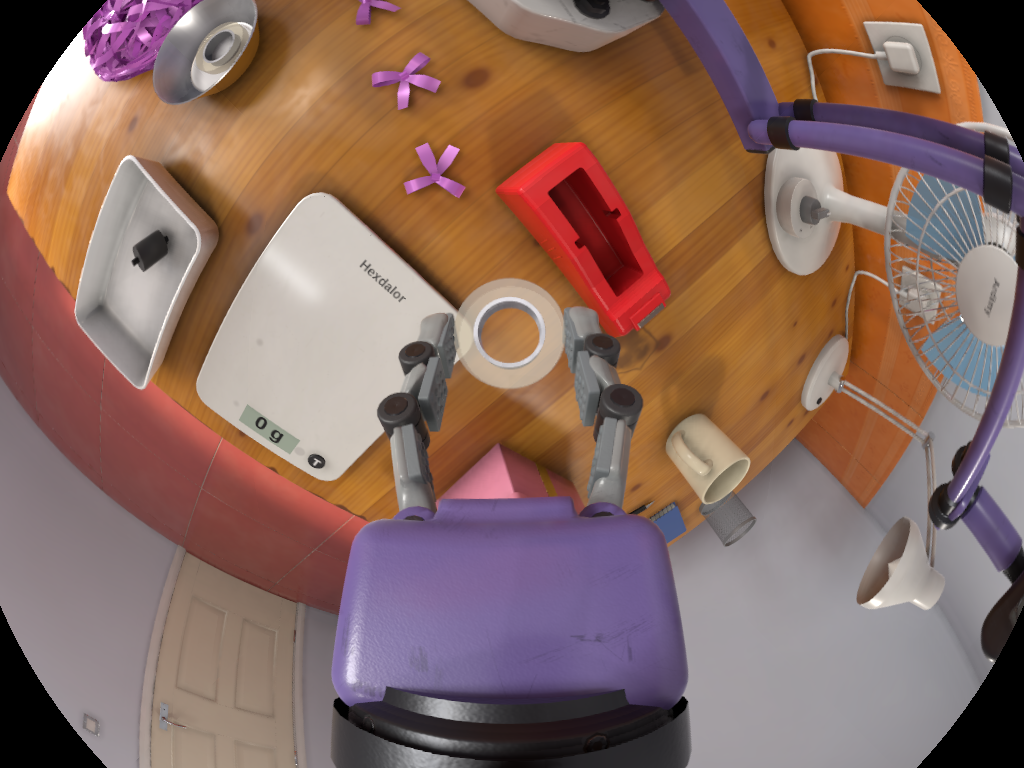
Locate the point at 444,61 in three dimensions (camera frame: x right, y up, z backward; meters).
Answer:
(-0.046, 0.221, -0.152)

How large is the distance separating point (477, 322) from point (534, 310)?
23 mm

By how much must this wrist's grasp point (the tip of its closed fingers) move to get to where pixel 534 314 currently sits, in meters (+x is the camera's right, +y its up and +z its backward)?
(0.010, 0.013, -0.006)

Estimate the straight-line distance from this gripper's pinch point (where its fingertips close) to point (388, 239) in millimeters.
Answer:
150

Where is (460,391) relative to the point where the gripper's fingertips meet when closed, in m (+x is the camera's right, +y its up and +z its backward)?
(-0.045, -0.022, -0.167)

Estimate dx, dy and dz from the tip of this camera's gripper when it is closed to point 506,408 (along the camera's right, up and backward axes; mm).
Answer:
(-4, -39, -190)

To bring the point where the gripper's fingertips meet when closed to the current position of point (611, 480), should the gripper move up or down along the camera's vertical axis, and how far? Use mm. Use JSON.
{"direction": "down", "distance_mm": 40}

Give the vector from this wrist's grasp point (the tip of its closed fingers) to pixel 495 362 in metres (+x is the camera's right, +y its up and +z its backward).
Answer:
(-0.006, -0.007, -0.004)

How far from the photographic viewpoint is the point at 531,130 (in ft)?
0.635

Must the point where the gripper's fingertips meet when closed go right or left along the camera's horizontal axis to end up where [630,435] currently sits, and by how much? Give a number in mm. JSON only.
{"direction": "right", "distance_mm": 35}

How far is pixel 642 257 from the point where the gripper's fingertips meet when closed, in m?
0.154

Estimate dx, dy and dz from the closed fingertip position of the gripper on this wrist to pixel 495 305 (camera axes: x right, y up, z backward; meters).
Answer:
(-0.006, 0.017, -0.006)

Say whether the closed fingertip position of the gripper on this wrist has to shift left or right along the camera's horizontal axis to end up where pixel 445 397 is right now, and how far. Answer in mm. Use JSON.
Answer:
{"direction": "left", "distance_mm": 23}

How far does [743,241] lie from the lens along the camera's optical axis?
28.0 cm

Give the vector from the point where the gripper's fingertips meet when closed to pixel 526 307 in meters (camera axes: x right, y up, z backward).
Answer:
(0.007, 0.016, -0.007)

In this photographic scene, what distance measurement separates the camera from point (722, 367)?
369 mm

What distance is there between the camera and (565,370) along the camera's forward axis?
0.312m

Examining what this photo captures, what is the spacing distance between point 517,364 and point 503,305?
2.7 centimetres

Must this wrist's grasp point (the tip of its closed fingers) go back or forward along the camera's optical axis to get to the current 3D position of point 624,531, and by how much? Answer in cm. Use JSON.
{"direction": "back", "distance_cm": 7.5}
